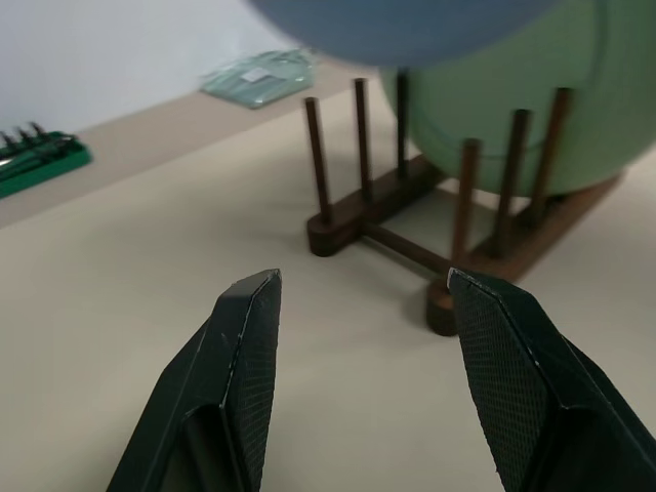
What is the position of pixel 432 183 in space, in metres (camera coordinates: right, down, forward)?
(0.079, -0.049, 0.307)

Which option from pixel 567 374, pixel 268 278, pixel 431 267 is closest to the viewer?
pixel 567 374

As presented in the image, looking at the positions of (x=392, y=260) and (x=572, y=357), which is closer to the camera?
(x=572, y=357)

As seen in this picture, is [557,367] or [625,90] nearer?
[557,367]

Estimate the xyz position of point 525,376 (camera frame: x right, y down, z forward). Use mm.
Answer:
(32, 21, 65)

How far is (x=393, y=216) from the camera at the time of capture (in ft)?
0.937

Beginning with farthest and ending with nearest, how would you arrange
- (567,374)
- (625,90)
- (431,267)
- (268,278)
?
(431,267)
(625,90)
(268,278)
(567,374)

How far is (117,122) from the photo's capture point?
0.519 metres

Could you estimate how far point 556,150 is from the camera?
0.674ft

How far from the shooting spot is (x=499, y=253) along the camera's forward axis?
21.6cm

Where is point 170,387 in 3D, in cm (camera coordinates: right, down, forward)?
(-2.5, 2.2, 6.3)

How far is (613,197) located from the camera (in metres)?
0.283

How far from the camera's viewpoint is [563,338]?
6.7 centimetres

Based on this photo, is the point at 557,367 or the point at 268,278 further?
the point at 268,278

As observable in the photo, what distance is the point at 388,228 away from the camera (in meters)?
0.276

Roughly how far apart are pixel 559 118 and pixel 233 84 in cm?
46.9

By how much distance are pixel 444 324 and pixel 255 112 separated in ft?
1.292

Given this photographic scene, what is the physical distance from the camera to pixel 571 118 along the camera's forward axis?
0.197 m

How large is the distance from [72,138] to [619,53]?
1.567 ft

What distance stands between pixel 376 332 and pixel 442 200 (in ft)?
0.438

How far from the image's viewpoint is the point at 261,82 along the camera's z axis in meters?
0.546

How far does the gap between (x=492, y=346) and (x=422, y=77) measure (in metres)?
0.213

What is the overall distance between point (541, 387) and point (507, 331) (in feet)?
0.038
